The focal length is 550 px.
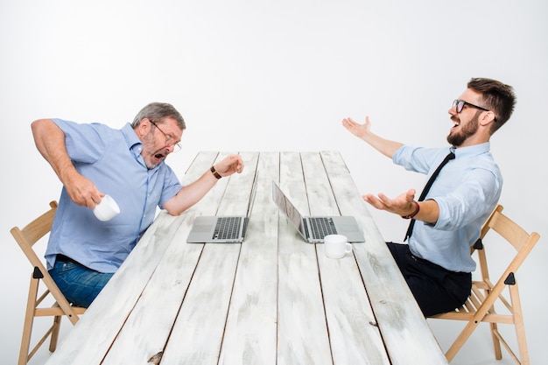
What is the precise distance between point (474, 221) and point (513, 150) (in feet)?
9.21

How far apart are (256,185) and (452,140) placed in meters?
1.03

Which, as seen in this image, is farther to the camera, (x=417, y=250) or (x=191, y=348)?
(x=417, y=250)

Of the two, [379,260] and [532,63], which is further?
[532,63]

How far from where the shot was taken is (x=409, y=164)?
3.02 metres

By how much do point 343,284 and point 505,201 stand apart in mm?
3252

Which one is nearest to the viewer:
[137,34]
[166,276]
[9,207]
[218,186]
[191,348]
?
[191,348]

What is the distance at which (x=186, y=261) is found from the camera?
201cm

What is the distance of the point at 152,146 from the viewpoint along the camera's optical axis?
2.57 meters

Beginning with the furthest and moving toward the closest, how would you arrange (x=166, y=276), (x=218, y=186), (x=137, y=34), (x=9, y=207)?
(x=137, y=34) > (x=9, y=207) > (x=218, y=186) > (x=166, y=276)

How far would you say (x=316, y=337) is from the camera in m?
1.53

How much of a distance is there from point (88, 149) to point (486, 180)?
168 centimetres

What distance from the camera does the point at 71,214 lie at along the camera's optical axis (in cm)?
248

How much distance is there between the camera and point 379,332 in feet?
5.13

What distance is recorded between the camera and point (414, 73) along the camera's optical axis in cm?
520

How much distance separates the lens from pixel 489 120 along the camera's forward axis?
95.1 inches

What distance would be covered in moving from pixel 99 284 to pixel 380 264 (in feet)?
3.92

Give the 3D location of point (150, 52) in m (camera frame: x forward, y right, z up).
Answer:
(5.29, -1.20, 1.26)

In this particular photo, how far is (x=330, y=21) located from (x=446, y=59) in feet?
3.77

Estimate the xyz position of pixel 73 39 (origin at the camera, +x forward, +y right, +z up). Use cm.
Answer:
(532, -194, 139)

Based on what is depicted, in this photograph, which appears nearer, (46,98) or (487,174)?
(487,174)

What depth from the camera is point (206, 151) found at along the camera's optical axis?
3.69m

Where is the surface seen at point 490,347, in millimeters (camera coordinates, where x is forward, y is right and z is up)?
(3033, 1200, -912)
